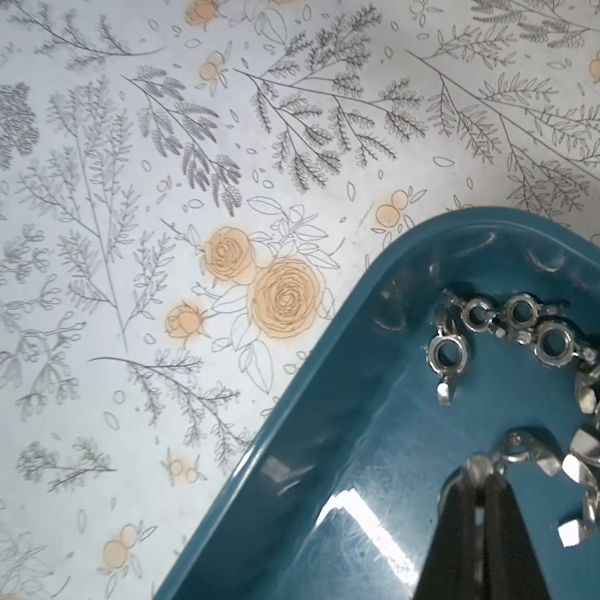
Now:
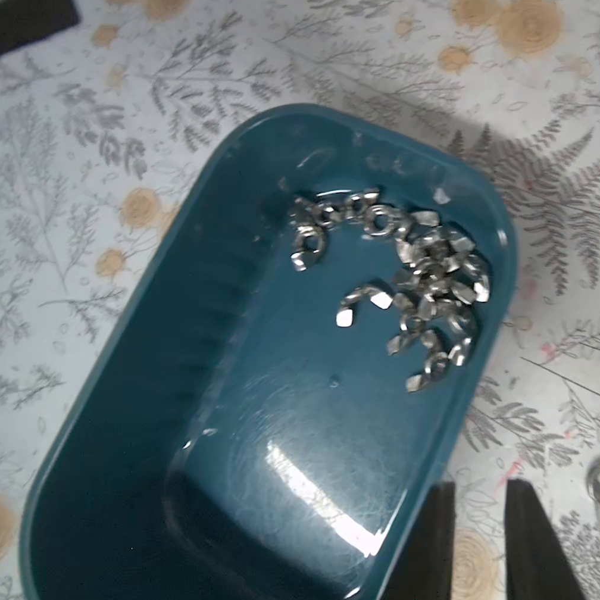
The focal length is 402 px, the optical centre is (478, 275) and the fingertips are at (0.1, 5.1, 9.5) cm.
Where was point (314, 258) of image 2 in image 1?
[457, 379]
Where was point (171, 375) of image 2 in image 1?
[267, 530]
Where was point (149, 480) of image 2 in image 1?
out of view
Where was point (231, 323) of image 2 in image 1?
[341, 451]
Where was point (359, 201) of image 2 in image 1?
[526, 307]
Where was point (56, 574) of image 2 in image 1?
out of view
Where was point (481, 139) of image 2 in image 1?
out of view
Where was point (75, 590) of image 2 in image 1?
out of view
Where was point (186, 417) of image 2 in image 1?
[269, 571]
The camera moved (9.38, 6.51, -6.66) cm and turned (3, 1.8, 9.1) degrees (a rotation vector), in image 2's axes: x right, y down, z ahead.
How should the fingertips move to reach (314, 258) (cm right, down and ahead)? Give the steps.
Same point in image 1: (457, 379)
Lens distortion: small
With the camera's turn undone = (457, 379) rotated by (-3, -1.8, -9.1) degrees = (463, 405)
Disparity in x = 463 - 314 = 149 px
Pixels from centre = 463 - 478 = -15 px
Depth = (focal length * move right - pixels from centre * move ahead) / disparity = (402 * 9.38 - (-15) * (-6.66)) / 149 = (3770.76 - 99.9) / 149 = 3670.86 / 149 = 24.6 cm
Right of the camera = (x - centre x) * depth / focal length = (314 - 478) * 24.6 / 402 = -10.0 cm
Down from the camera = (y - centre y) * depth / focal length = (258 - 275) * 24.6 / 402 = -1.0 cm
From the fingertips = (right, down, depth) - fingertips = (-10.0, -1.0, 24.6) - (0.1, 5.1, 9.5) = (-10.1, -6.1, 15.1) cm
Would the fingertips close on that exact spot? no
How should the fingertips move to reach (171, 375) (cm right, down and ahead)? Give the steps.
Same point in image 1: (267, 530)
Lens distortion: small
With the camera's turn undone = (267, 530) rotated by (-3, -1.8, -9.1) degrees = (290, 598)
Disparity in y = 598 - 375 = 223 px
Pixels from centre = 598 - 275 = 323 px
Depth = (focal length * move down - pixels from centre * move ahead) / disparity = (402 * 6.51 - 323 * (-6.66)) / 223 = (2617.02 - (-2151.18)) / 223 = 4768.2 / 223 = 21.4 cm
Right of the camera: about -16.4 cm
Down from the camera: about 5.0 cm
From the fingertips = (right, down, depth) - fingertips = (-16.4, 5.0, 21.4) - (0.1, 5.1, 9.5) = (-16.5, -0.1, 11.9) cm
Would the fingertips close on that exact spot? no
